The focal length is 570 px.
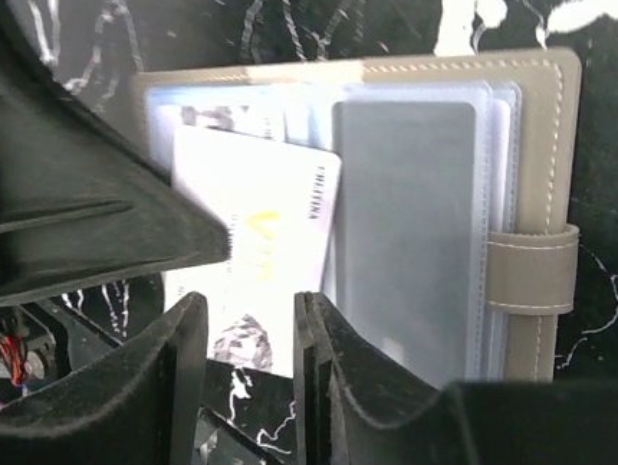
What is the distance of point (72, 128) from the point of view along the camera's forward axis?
16.3 centimetres

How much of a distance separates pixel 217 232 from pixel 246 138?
0.032 meters

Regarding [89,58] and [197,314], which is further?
[89,58]

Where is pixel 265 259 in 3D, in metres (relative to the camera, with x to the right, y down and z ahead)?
(-0.015, 0.009, 0.192)

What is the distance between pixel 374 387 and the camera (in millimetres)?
82

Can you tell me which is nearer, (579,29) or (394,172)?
(579,29)

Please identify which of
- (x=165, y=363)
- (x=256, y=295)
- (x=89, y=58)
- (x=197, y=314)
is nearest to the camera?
(x=165, y=363)

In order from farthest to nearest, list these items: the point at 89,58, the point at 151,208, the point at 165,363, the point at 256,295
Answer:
the point at 89,58
the point at 256,295
the point at 151,208
the point at 165,363

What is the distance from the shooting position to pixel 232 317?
0.690ft

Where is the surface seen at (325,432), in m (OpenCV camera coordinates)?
(0.002, 0.027, 0.075)

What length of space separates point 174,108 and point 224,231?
49 millimetres

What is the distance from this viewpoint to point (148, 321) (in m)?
0.275

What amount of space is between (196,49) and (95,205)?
0.073m

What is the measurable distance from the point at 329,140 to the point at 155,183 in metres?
0.056

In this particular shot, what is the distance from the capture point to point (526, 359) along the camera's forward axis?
155 mm

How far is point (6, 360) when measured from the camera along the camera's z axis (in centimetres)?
38.7

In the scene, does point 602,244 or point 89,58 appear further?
point 89,58

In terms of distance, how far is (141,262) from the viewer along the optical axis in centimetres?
18.1

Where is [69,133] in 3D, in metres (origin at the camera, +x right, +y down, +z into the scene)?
(-0.070, -0.029, 0.162)

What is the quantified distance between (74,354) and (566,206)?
30.5cm

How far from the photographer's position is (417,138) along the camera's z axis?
14.7cm

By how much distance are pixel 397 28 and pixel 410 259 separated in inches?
2.52

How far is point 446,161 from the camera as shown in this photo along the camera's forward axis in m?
0.143
